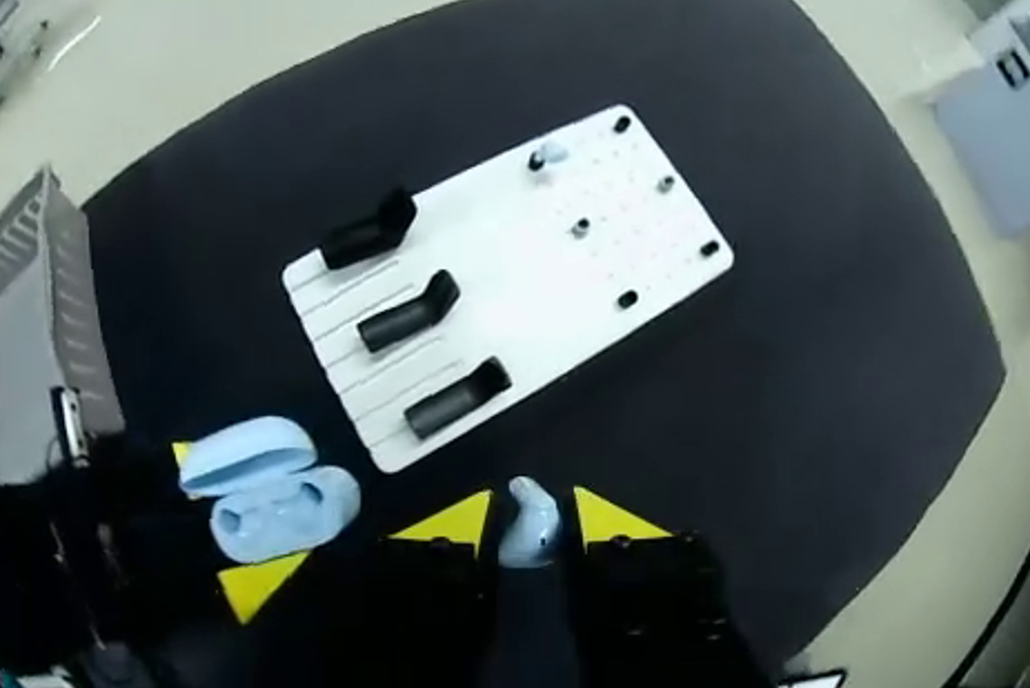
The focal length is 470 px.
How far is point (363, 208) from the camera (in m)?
0.312
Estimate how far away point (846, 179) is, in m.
0.393
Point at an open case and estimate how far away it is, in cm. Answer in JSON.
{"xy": [274, 495], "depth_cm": 11.8}
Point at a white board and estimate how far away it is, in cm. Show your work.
Position in the image: (597, 266)
Opposite edges: (451, 178), (563, 376)
Apparent size = sqrt((563 - 451)^2 + (376 - 178)^2) = 227 px
Actual size ≈ 16.0 cm
Distance from the camera = focal length * actual size / apparent size = 470 * 16.0 / 227 = 33.1 cm
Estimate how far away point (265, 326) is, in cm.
28.4
